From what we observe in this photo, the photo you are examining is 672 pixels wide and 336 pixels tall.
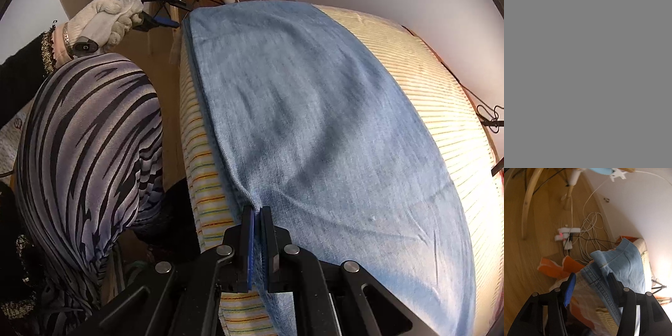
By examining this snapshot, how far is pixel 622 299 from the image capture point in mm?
63

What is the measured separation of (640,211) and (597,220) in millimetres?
424

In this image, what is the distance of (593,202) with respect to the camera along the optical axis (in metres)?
0.74

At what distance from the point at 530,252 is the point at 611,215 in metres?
0.79

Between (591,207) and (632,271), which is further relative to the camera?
(591,207)

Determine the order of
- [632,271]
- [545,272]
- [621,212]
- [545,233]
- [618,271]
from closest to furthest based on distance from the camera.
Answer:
[618,271] < [632,271] < [545,272] < [545,233] < [621,212]

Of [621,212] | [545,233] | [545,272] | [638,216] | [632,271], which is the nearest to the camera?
[632,271]

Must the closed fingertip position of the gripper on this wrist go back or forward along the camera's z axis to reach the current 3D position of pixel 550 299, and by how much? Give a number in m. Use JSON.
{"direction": "back", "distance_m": 0.071}

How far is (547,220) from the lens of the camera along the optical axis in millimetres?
407

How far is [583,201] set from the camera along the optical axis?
0.64m

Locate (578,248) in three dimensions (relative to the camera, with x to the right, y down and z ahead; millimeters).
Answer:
(-65, -25, 526)

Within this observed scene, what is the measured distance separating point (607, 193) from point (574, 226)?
1.888ft

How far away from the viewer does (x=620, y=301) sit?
0.199ft

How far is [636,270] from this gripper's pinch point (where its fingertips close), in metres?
0.18

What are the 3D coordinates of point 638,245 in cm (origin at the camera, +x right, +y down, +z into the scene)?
(25.4, -3.4, 34.3)

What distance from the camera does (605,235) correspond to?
2.470ft

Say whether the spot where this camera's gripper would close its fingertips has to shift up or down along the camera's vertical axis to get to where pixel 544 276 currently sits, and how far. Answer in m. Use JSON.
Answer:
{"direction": "down", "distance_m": 0.091}

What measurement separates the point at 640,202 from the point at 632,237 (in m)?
0.36

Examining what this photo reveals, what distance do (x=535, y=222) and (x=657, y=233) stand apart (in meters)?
0.90

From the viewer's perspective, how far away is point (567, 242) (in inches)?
16.93

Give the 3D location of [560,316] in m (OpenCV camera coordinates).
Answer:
(-0.022, 0.049, 0.044)

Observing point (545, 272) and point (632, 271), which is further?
point (545, 272)

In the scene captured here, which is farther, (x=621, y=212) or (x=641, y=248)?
(x=621, y=212)

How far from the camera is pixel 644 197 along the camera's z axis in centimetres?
45.0

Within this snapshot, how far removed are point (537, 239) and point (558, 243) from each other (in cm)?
12.4

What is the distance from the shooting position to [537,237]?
1.180 feet

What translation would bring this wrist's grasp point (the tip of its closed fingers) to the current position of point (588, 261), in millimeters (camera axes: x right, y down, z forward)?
(-3, 29, 431)
